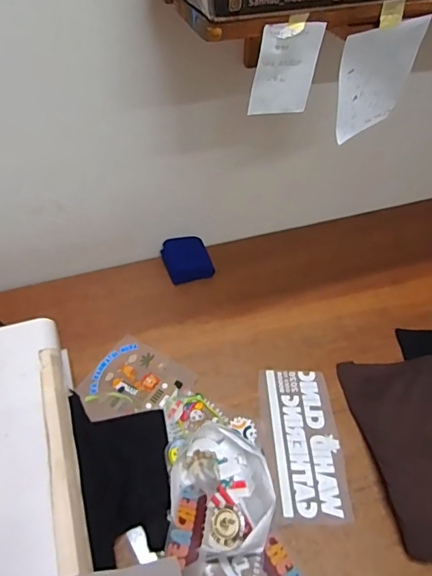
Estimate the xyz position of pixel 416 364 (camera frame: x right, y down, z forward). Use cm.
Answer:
(40.8, 15.3, 95.5)

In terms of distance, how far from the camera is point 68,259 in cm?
108.3

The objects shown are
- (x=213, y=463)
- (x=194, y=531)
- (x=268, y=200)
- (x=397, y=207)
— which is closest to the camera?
(x=194, y=531)

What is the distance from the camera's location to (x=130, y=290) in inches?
42.40

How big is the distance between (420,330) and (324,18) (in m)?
0.77

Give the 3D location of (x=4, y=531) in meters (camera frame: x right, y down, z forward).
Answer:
(-0.275, 0.315, 0.582)

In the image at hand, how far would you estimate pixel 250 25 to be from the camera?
1.548 feet

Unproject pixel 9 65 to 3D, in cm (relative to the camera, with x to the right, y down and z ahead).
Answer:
(-36.2, -39.0, 73.6)

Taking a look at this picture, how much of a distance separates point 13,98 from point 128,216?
378mm

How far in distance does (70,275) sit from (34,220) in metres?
0.18

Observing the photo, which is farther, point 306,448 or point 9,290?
point 9,290

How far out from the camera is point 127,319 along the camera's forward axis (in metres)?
1.02

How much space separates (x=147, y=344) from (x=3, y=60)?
61.1 cm

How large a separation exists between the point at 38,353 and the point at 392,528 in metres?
0.65

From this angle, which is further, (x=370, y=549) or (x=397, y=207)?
(x=397, y=207)

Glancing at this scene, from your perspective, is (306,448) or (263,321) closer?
(306,448)

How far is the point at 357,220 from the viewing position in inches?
49.92

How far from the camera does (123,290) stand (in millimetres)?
1076

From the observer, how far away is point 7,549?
569 millimetres

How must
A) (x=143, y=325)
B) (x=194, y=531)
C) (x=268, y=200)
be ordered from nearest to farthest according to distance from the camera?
(x=194, y=531), (x=143, y=325), (x=268, y=200)

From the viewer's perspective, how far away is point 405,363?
969 mm

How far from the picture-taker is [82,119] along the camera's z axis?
2.951 feet

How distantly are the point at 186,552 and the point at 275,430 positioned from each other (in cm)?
26.8
